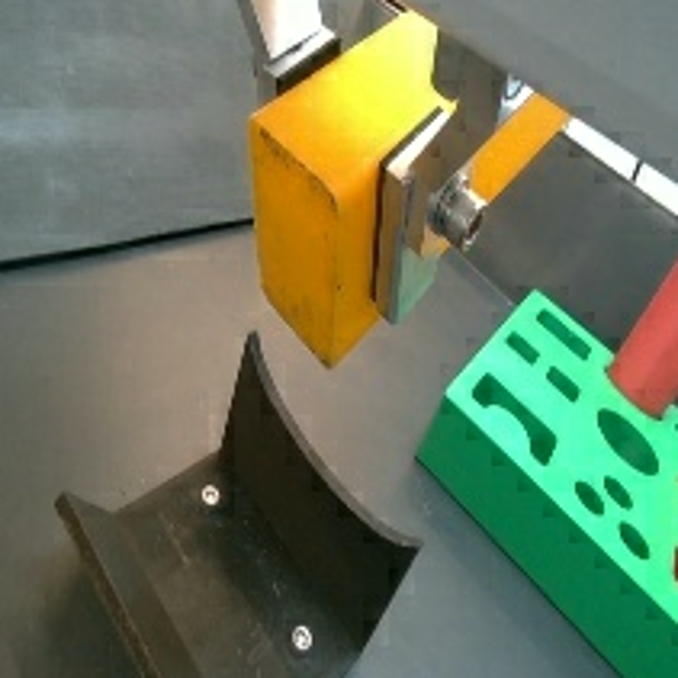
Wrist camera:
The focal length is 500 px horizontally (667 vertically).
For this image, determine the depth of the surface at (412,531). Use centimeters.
about 33.1 cm
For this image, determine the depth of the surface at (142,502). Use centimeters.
about 26.3 cm
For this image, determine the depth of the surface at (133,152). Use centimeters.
about 40.3 cm
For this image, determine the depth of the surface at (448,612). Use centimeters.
about 30.1 cm
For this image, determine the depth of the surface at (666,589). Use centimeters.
about 30.8 cm
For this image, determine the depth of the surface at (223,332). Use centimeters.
about 38.0 cm
